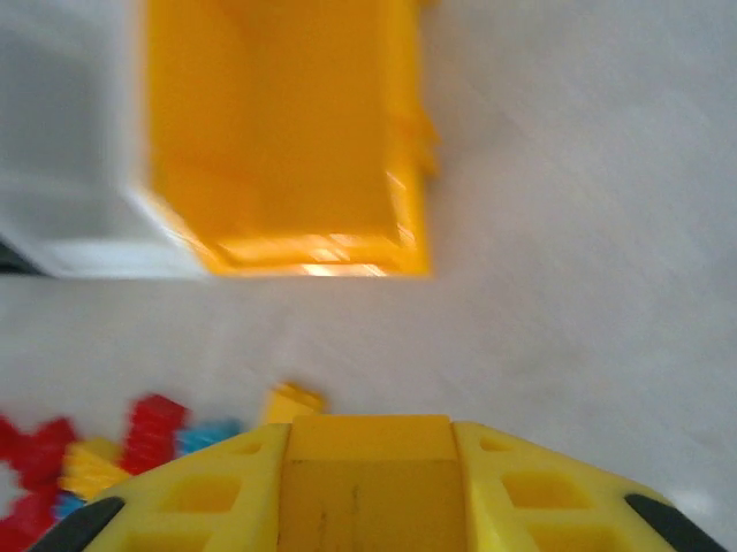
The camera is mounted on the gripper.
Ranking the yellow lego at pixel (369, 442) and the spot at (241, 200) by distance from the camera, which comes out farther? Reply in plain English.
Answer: Of the yellow lego at pixel (369, 442) and the spot at (241, 200), the more distant from the viewpoint is the spot at (241, 200).
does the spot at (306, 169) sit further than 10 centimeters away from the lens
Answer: Yes
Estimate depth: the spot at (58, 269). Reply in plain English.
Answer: The camera depth at the spot at (58, 269) is 27.7 centimeters.
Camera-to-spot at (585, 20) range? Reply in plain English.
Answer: In this image, the depth of the spot at (585, 20) is roughly 21.2 centimeters.
